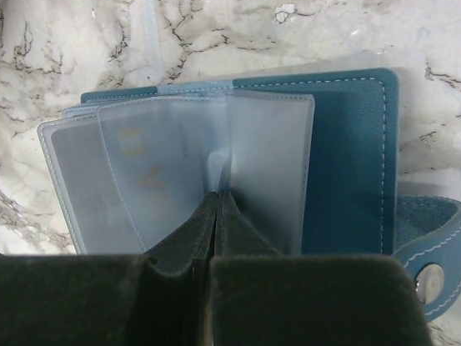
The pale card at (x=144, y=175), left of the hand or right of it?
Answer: My answer: left.
